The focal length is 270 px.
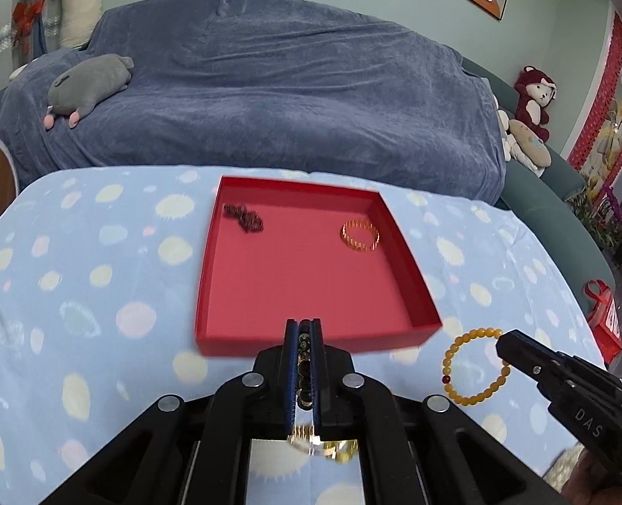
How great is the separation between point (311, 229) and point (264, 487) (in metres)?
0.325

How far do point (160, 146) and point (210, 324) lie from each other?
73.9 centimetres

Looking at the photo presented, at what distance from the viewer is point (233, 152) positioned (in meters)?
0.808

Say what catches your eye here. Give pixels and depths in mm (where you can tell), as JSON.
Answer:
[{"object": "slate-blue sofa cover", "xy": [280, 91], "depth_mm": 981}, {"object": "pale blue tablecloth", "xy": [80, 278], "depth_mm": 247}, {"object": "plain red shallow cardboard tray", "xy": [231, 251], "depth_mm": 331}, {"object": "yellow-amber bead bracelet", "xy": [471, 393]}]

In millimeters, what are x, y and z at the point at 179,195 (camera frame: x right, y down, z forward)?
(-205, -90, 388)

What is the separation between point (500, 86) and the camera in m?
1.365

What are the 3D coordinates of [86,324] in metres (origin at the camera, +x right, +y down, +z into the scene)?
(-0.242, 0.078, 0.214)

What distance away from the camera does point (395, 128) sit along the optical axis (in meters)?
0.973

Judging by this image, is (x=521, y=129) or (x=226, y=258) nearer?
(x=226, y=258)

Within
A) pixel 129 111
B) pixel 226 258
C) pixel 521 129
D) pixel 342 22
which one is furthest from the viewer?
pixel 521 129

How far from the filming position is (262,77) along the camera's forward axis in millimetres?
980

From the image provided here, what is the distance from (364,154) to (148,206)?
746 mm

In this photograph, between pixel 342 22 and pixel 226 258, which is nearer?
pixel 226 258

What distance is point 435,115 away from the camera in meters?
1.123

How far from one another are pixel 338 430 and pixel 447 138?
51.01 inches

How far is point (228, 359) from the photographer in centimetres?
23.8

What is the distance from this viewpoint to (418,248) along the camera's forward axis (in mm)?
418

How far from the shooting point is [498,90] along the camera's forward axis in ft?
4.507
